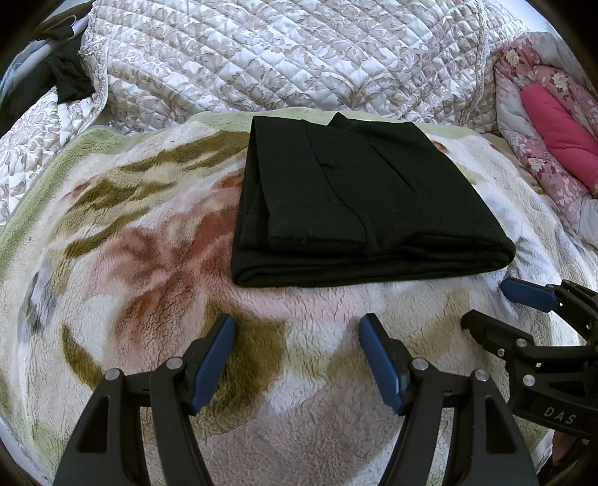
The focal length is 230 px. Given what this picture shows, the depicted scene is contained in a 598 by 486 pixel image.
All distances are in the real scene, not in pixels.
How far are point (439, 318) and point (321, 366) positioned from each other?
0.248ft

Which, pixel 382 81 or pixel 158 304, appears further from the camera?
pixel 382 81

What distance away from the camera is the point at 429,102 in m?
0.319

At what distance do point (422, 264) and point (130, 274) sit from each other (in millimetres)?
210

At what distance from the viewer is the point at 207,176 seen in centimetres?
21.8

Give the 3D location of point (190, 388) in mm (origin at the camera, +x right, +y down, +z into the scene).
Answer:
(-36, 45, 63)

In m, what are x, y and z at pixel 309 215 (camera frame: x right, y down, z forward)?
(0.007, -0.021, 0.117)

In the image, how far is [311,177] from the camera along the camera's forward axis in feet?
0.502

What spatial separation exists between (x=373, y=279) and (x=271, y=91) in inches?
13.57

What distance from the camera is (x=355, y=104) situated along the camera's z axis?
330mm

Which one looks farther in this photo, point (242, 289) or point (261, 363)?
point (242, 289)

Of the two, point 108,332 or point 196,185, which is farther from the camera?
point 196,185

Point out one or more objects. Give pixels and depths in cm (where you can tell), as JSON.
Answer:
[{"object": "white quilted bedspread", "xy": [284, 56]}, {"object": "fluffy fleece blanket", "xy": [157, 269], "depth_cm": 15.3}]

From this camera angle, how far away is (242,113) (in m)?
0.295

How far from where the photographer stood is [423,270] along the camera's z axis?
0.126m

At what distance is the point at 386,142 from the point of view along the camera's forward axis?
0.198 meters

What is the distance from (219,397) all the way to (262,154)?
0.165 m

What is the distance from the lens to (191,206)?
0.189m
